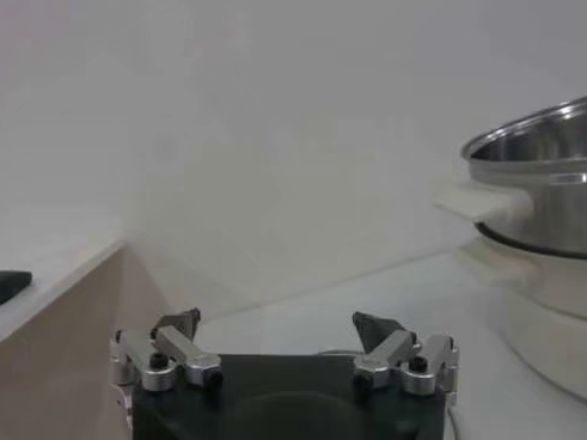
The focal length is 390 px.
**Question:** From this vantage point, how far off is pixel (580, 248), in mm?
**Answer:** 300 millimetres.

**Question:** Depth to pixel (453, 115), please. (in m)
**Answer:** 0.642 metres.

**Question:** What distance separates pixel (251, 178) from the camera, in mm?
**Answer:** 659 millimetres.

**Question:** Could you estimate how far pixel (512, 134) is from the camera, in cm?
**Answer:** 43.3 centimetres.

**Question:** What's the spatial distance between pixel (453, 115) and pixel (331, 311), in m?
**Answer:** 0.365 metres.

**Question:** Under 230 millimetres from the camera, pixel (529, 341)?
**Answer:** No.

